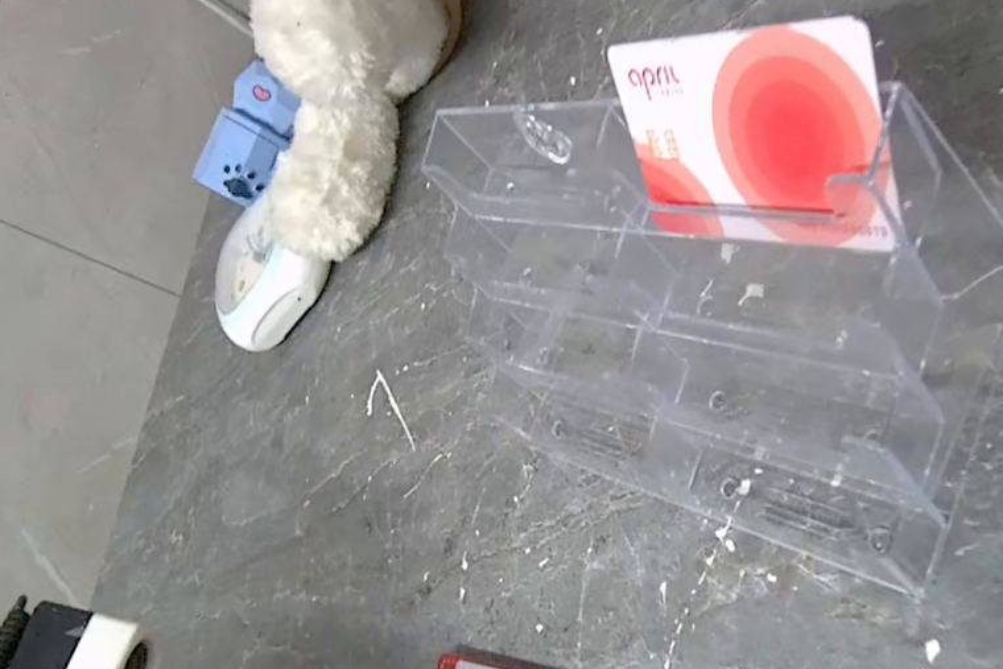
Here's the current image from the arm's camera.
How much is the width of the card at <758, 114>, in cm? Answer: 5.4 centimetres, roughly.
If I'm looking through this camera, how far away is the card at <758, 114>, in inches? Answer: Somewhere near 9.3 inches.
